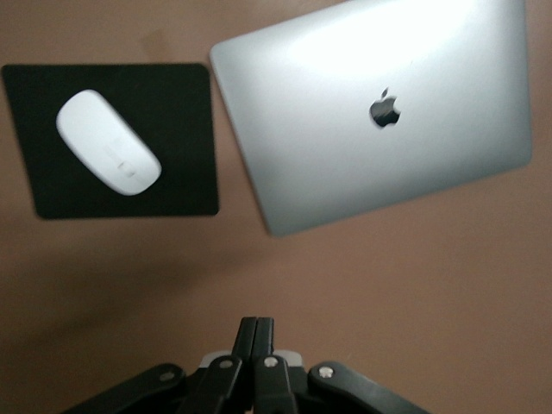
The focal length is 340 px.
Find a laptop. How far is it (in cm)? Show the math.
Location: (366, 105)
Edges: (238, 141), (526, 56)
Apparent span = sqrt((526 - 238)^2 + (141 - 56)^2) = 300 px
Real span ≈ 30.4 cm
Distance = focal length * real span / apparent span = 340 * 30.4 / 300 = 34.5 cm
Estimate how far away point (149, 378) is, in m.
0.11
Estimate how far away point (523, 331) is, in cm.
45.2
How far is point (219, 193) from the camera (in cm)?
37.3
